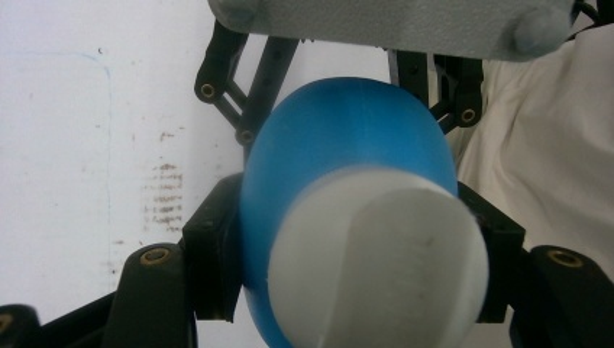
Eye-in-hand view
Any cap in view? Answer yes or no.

yes

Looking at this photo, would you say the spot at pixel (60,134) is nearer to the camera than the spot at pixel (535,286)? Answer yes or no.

no

